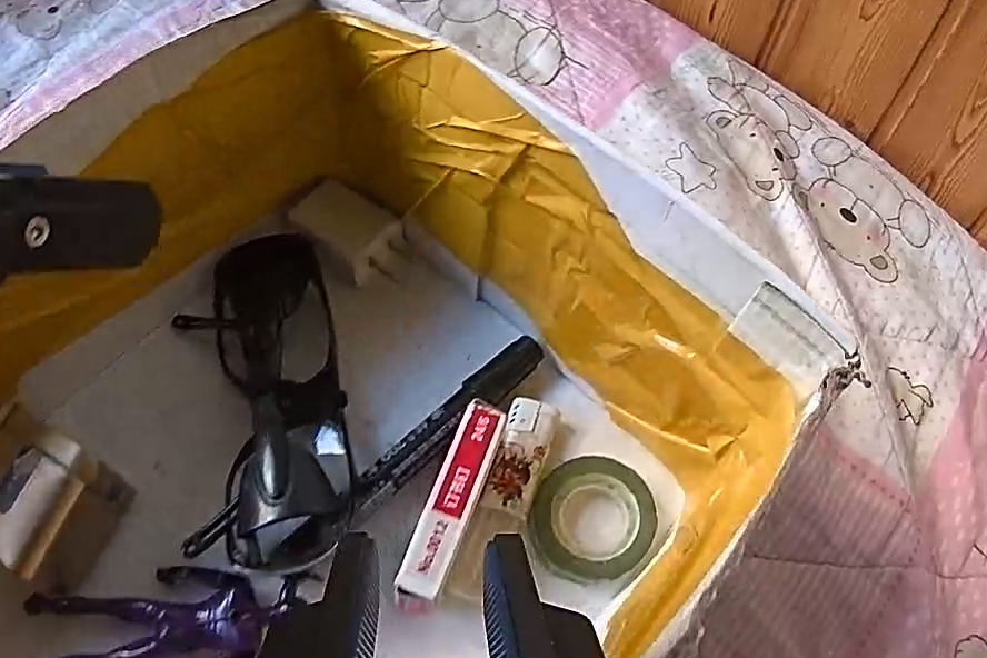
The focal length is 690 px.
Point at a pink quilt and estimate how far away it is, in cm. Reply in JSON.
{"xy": [985, 578], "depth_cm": 23.4}
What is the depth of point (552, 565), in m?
0.24
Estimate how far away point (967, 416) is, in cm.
26.6
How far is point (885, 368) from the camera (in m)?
0.28
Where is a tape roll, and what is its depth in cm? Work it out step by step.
Position in the image: (590, 518)
Edge pixels: (577, 578), (611, 458)
Size in pixels = sqrt((611 - 577)^2 + (578 - 458)^2) = 125 px
True size: about 4.6 cm
Depth = focal length * true size / size in pixels = 690 * 4.6 / 125 = 25.4 cm
